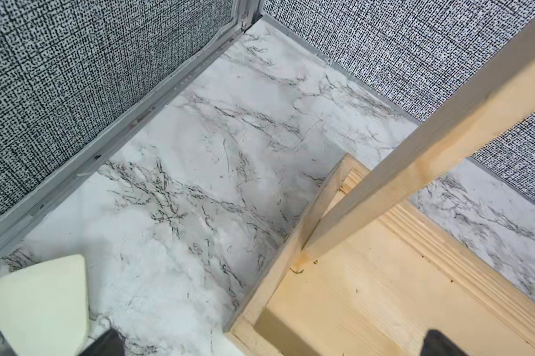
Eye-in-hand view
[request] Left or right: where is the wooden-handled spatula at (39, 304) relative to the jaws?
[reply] Left.
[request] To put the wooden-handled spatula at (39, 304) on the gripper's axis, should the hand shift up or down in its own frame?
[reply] Down.
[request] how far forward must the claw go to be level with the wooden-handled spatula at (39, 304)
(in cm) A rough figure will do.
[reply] 11 cm.
